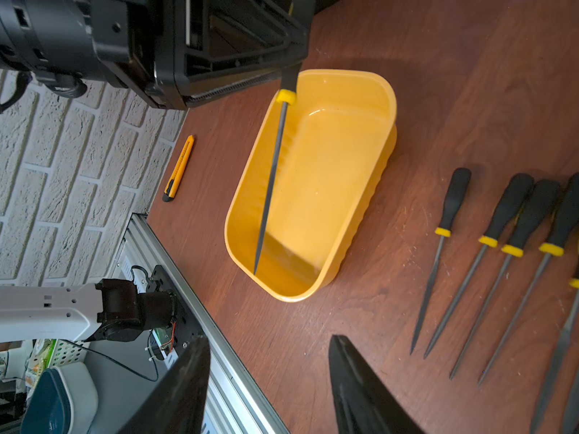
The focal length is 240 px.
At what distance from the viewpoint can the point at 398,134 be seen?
28.7 cm

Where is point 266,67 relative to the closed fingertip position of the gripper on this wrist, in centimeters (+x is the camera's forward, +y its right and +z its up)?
(5.1, -0.8, 13.4)

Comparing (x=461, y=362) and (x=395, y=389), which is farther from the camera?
(x=395, y=389)

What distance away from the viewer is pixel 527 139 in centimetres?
22.8

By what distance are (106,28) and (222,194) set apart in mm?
352

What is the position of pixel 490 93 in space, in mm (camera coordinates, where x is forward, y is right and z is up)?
(246, 190, 110)

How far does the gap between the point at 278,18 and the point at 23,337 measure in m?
0.449

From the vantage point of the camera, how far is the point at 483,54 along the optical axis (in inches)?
9.99

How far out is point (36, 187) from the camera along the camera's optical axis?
477 millimetres

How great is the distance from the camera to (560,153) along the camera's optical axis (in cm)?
21.6

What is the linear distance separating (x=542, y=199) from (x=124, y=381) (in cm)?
75.4

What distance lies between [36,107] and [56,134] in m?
0.053

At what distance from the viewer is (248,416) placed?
343mm

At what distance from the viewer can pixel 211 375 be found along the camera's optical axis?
2.95 inches

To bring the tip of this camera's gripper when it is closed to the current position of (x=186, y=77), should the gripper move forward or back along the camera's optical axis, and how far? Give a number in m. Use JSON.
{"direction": "forward", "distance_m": 0.026}

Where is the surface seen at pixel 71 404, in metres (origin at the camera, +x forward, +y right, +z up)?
(0.533, -0.508, -0.407)

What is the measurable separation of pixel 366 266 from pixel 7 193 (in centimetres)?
68.6

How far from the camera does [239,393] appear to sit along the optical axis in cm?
36.1

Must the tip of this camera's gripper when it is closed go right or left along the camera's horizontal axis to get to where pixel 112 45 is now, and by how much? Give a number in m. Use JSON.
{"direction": "left", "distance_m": 0.075}

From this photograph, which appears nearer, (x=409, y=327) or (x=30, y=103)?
(x=409, y=327)

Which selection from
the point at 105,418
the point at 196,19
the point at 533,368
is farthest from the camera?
the point at 105,418

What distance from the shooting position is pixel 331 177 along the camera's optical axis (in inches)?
12.75

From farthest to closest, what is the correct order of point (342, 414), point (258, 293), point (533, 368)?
1. point (258, 293)
2. point (533, 368)
3. point (342, 414)

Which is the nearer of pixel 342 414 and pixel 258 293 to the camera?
pixel 342 414

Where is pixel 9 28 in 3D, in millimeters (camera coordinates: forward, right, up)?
(105, -134, 84)

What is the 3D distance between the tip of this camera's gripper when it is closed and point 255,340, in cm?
29.4

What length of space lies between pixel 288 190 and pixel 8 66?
28.4 cm
